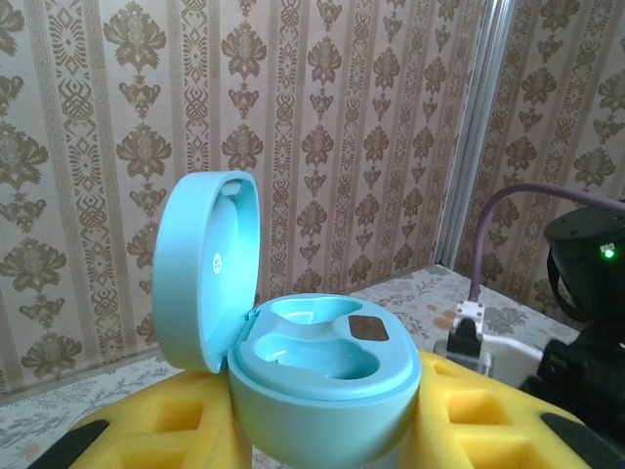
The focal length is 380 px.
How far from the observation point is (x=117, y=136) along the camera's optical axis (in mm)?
476

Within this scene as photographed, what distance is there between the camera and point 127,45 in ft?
1.47

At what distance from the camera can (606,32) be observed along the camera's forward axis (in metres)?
0.67

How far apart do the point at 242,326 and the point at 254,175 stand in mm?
536

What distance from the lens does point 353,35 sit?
62.6cm

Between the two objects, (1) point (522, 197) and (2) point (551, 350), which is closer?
(2) point (551, 350)

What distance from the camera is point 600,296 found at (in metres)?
0.25

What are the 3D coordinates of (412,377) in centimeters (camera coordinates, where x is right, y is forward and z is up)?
(1.8, 6.9, -2.6)

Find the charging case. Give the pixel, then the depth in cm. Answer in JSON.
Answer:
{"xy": [327, 391], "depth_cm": 6.1}

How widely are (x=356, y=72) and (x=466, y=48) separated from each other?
1.008 ft

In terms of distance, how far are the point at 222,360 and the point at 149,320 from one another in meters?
0.57

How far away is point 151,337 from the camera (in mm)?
597

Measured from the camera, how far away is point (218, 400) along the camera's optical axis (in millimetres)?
67

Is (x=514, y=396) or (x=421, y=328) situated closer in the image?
(x=514, y=396)

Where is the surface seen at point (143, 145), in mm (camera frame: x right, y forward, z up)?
(-227, 497, 118)

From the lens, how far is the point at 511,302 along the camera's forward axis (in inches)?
31.39

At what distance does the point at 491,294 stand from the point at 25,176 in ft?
2.75

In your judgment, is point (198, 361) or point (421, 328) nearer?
point (198, 361)
